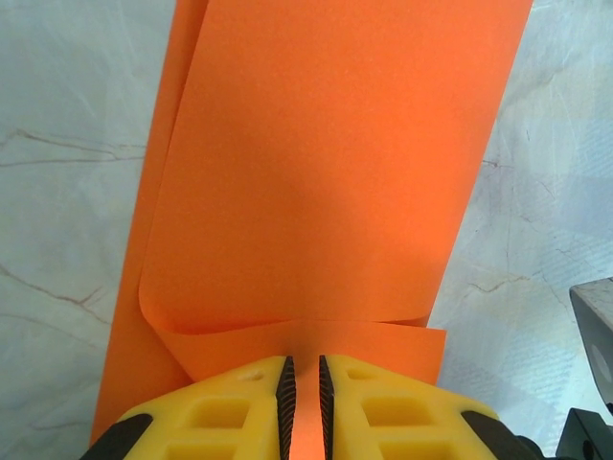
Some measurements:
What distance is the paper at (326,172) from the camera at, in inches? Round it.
3 in
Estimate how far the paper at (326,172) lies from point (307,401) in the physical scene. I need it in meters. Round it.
0.06 m
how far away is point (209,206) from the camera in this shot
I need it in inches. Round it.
3 in
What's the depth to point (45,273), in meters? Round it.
0.06 m
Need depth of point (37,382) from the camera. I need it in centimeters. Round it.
6 cm
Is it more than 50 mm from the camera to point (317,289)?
yes
